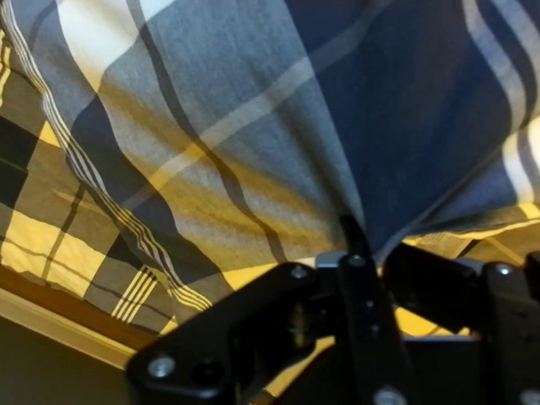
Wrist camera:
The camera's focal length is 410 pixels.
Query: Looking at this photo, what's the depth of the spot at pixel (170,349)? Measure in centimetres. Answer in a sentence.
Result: The distance between the lens and the spot at pixel (170,349) is 9.0 cm.
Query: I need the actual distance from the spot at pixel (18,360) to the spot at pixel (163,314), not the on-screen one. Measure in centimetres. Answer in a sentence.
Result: The estimated distance from the spot at pixel (163,314) to the spot at pixel (18,360) is 128.5 cm.
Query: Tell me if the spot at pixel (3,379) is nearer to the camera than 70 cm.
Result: No.
